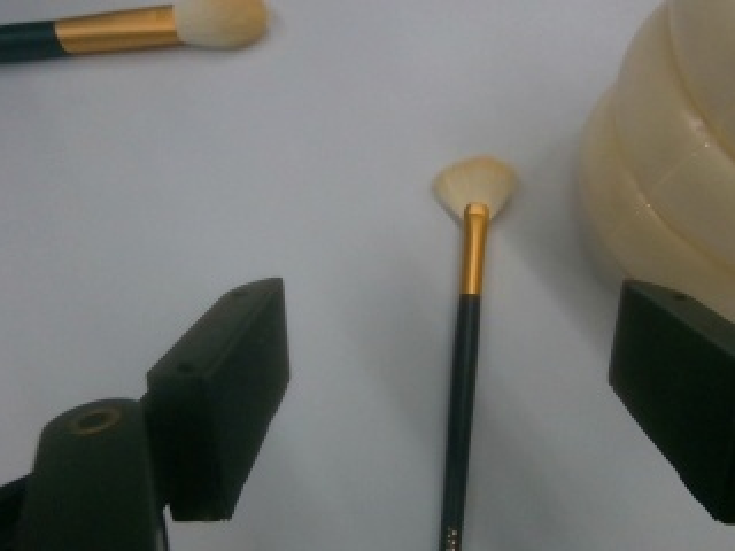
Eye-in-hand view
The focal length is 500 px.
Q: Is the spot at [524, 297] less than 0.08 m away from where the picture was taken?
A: Nope
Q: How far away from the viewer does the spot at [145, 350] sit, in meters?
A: Approximately 0.169 m
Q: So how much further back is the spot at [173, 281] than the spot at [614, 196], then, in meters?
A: Approximately 0.023 m
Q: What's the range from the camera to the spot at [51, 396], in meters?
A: Approximately 0.165 m
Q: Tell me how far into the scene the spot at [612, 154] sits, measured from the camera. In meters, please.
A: Approximately 0.153 m
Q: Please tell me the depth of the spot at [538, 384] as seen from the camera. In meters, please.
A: Approximately 0.161 m
